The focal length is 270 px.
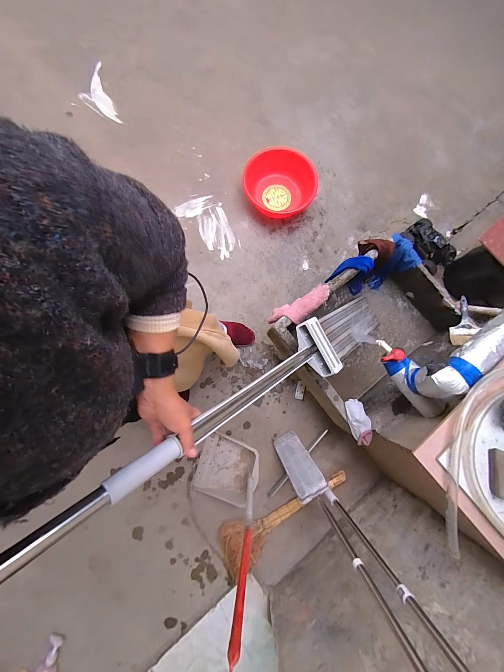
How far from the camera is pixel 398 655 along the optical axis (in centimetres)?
70.6

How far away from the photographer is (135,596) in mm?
1175

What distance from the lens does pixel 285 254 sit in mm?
1376

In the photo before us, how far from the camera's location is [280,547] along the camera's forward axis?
1194mm

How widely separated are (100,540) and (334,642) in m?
0.928

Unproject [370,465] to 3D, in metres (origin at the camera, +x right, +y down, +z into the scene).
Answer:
(0.498, 0.533, 1.192)

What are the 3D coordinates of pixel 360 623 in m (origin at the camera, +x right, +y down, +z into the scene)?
(0.302, 0.794, 0.824)

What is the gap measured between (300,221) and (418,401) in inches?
40.25

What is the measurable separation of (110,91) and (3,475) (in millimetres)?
1955

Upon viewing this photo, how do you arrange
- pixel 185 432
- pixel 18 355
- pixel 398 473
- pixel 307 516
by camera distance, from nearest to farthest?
pixel 18 355
pixel 185 432
pixel 398 473
pixel 307 516

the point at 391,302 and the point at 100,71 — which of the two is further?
the point at 100,71

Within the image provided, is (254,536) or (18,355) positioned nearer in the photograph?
(18,355)

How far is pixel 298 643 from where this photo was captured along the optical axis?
0.897 m

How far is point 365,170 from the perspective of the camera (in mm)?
1441

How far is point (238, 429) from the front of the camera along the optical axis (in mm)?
1246

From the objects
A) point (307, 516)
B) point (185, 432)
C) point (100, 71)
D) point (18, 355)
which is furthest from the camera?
point (100, 71)

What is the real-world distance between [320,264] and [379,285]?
0.337 meters

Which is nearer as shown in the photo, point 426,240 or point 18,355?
point 18,355

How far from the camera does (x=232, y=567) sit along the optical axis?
1162mm

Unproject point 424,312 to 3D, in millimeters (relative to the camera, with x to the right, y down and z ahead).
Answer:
(689, -102, 1087)

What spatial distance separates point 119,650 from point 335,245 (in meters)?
1.943

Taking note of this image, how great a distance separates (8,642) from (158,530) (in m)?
0.660

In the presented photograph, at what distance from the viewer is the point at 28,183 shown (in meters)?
0.125
